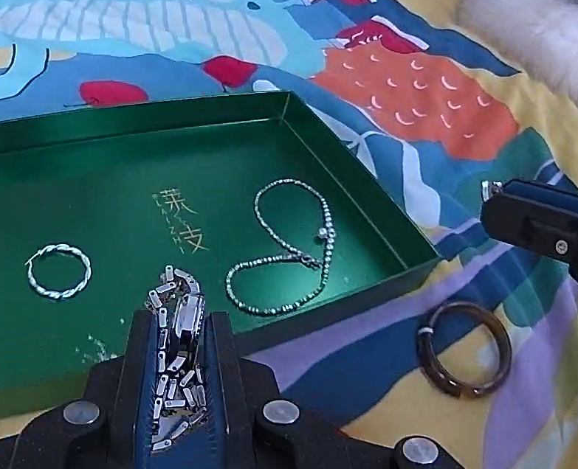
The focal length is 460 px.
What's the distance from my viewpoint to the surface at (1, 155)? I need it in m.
about 0.301 m
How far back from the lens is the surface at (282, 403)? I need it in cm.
about 8.7 cm
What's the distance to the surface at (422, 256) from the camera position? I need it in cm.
about 32.8 cm
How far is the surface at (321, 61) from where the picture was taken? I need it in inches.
about 21.6 in
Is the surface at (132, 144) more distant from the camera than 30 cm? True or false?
true
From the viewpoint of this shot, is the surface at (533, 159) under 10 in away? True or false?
false
